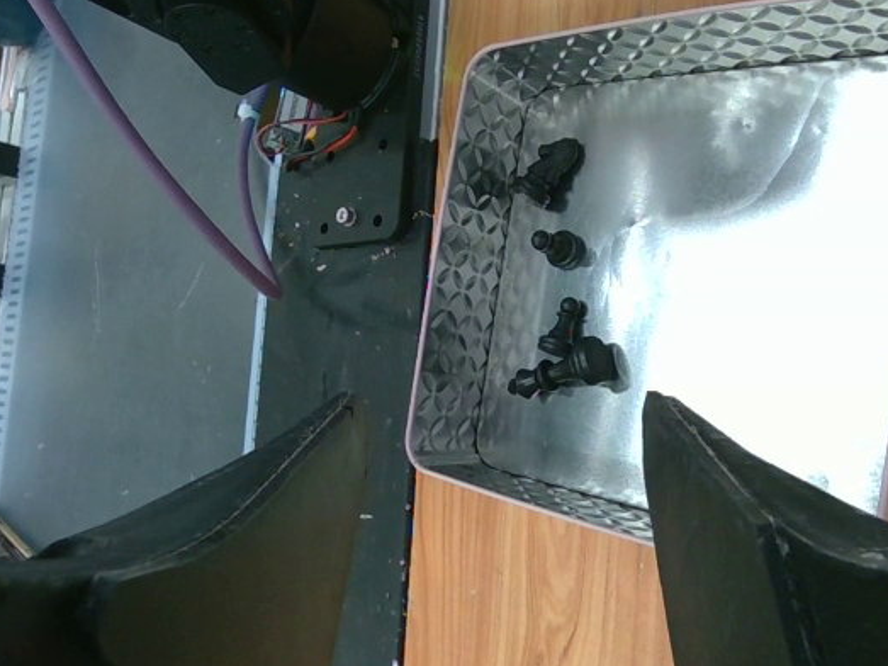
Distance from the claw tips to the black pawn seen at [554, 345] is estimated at 14.6cm.
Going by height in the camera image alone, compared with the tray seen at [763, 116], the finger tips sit lower.
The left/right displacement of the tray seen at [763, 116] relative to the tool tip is 10.1cm right.
